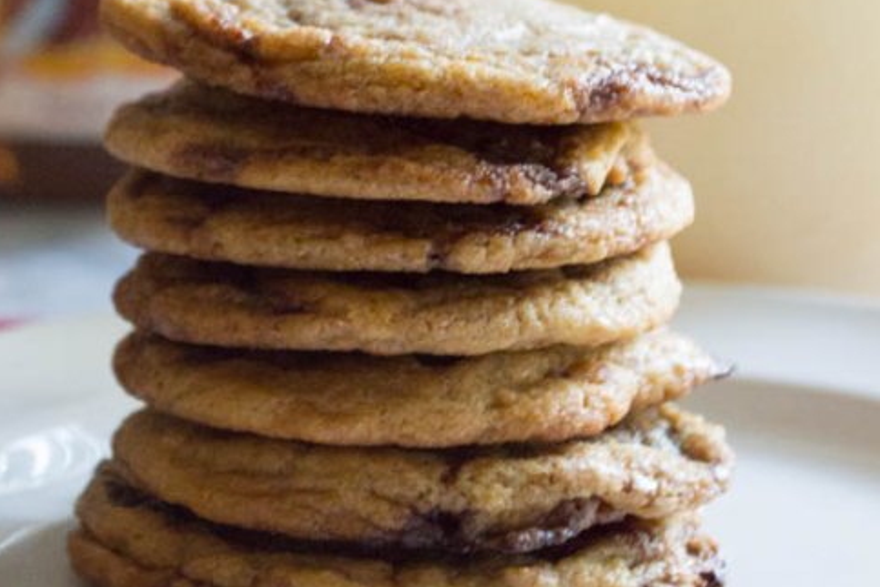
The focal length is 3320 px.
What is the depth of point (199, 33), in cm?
36.2
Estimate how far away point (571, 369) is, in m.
0.366
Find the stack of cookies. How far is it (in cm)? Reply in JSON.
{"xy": [398, 312], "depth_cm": 35.4}
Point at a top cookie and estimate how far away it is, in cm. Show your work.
Pixel: (401, 42)
Edge pixels: (101, 4), (729, 86)
Span in pixels = √((729 - 101)² + (86 - 4)²) = 633 px
Physical span ≈ 6.9 cm
Depth = focal length × physical span / span in pixels = 3320 × 6.9 / 633 = 36.2 cm
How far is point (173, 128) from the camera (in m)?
0.366
